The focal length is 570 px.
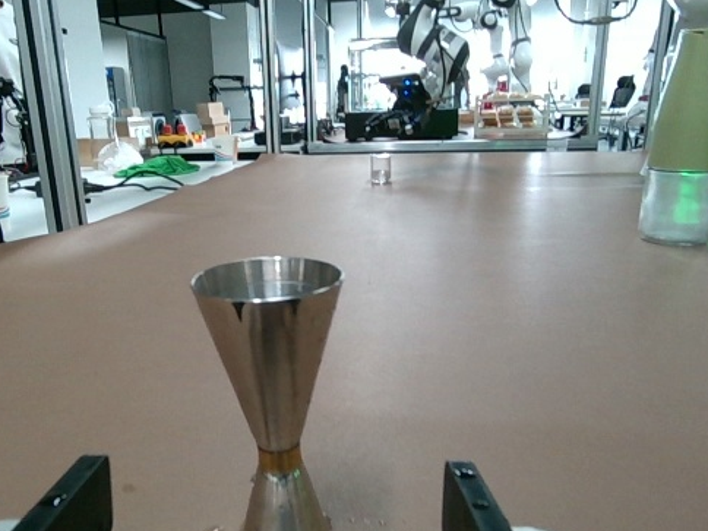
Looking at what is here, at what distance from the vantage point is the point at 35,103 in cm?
68.3

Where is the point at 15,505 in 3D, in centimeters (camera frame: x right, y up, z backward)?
(-15.1, -10.7, -23.9)

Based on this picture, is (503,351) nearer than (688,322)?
Yes

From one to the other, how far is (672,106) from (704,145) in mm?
56

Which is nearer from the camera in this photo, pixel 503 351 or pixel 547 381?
pixel 547 381

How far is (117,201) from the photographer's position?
1.124m

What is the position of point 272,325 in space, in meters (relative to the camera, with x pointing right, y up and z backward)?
(-0.023, -0.017, -0.156)

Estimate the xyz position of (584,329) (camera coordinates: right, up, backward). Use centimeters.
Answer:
(17.1, -4.8, -43.3)

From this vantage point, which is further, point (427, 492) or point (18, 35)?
point (18, 35)

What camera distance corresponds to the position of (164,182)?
1434 millimetres

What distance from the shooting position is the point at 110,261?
0.629 metres

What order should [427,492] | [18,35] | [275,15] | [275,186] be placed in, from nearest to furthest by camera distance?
[427,492]
[18,35]
[275,186]
[275,15]

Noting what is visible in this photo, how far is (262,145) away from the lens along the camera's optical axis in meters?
2.545

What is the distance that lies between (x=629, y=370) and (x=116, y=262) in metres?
0.516

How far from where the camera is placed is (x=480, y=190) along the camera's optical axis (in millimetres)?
1081

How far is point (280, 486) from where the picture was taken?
18.9cm

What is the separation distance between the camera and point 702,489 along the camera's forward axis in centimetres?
25.9

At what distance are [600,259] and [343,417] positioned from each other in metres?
0.416

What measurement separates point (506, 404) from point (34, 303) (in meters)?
0.412

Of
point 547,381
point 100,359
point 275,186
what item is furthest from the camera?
point 275,186

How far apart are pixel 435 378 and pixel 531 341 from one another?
3.78 inches

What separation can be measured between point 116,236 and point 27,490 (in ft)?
1.820

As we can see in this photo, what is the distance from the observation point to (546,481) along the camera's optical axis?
0.262 meters
